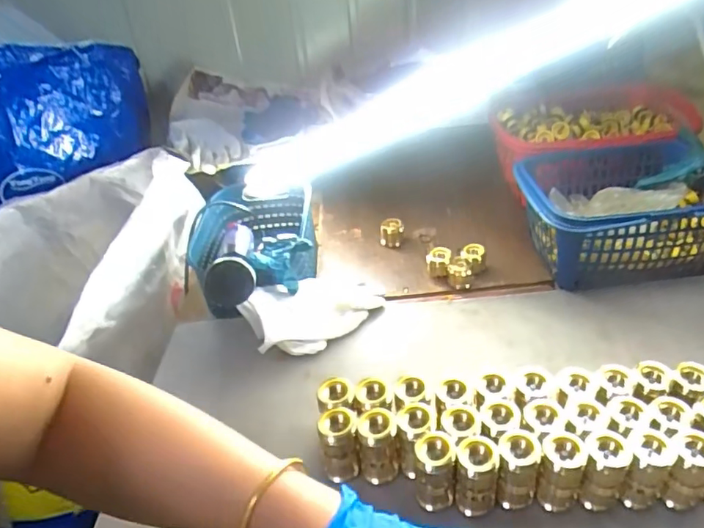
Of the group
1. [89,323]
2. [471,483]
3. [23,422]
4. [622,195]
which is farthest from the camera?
[622,195]

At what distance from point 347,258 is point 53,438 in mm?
458

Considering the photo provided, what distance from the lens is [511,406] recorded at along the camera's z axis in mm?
416

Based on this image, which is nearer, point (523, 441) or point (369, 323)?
point (523, 441)

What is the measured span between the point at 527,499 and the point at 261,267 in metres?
0.350

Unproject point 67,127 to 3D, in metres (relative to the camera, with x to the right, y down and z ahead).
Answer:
(-0.389, -0.188, 0.763)

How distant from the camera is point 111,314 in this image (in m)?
0.602

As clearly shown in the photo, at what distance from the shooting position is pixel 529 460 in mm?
378

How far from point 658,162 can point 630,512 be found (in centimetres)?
44.7

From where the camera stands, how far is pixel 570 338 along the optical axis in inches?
21.27

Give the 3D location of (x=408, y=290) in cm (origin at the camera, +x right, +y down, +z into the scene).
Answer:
(7.0, 3.2, 64.7)

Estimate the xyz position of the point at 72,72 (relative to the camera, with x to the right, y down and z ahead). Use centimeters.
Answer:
(-37.9, -26.2, 75.7)

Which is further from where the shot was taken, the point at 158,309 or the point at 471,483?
the point at 158,309

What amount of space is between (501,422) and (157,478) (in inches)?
9.81

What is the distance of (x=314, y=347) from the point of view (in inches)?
22.23

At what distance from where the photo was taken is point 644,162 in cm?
65.3

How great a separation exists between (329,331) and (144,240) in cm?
25.3

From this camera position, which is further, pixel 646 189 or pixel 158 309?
pixel 158 309

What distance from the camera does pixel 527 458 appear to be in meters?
0.378

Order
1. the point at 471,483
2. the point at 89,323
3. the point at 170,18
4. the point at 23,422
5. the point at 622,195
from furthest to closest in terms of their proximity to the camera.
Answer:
the point at 170,18, the point at 622,195, the point at 89,323, the point at 471,483, the point at 23,422

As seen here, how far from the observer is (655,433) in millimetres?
380

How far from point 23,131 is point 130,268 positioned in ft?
0.867

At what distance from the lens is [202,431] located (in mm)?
326
